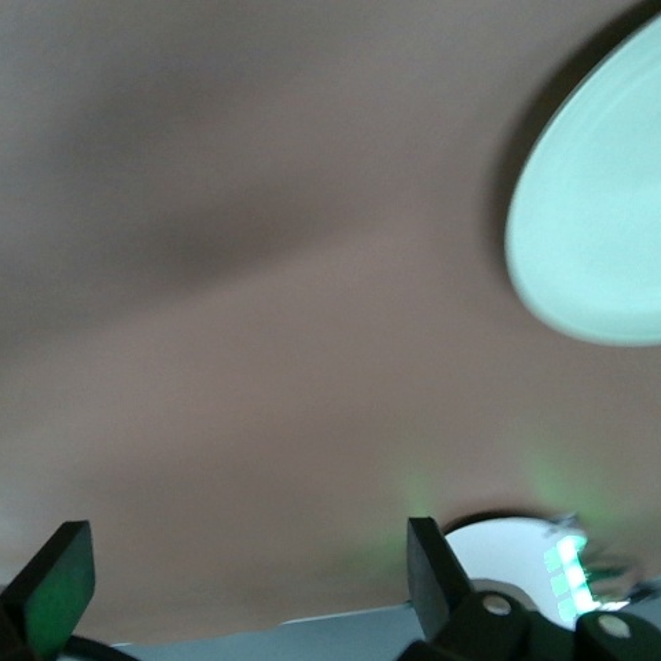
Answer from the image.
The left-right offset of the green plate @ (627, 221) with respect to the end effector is 0.222 m right.
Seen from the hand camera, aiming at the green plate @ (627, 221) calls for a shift up.
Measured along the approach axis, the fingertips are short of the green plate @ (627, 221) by 0.171 m.
